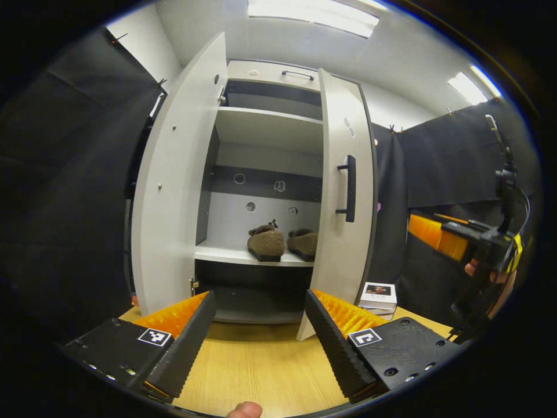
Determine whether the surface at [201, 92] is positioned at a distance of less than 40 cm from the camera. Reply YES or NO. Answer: YES
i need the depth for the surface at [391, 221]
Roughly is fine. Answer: ~103 cm
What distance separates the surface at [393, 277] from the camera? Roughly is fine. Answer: ~104 cm
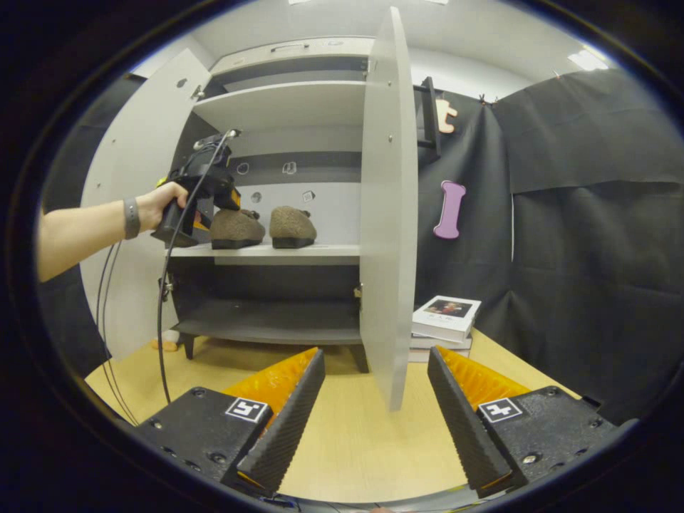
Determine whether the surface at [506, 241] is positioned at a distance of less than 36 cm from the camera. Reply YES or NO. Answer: NO
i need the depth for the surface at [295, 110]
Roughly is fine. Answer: ~53 cm
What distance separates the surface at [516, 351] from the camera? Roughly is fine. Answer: ~77 cm
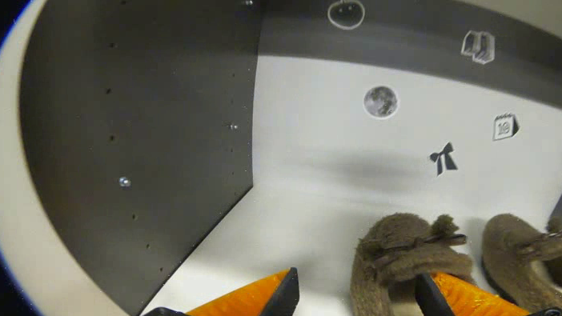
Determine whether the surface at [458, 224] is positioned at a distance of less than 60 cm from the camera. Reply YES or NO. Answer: YES
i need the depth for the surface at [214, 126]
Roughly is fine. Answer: ~24 cm
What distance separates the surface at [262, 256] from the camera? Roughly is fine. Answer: ~24 cm
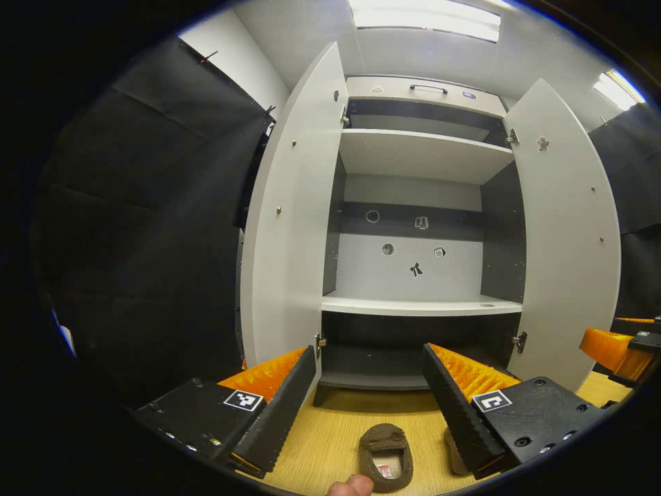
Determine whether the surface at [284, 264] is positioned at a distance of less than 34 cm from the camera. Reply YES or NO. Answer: YES
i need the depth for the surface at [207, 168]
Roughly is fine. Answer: ~79 cm
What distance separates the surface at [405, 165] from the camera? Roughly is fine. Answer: ~60 cm
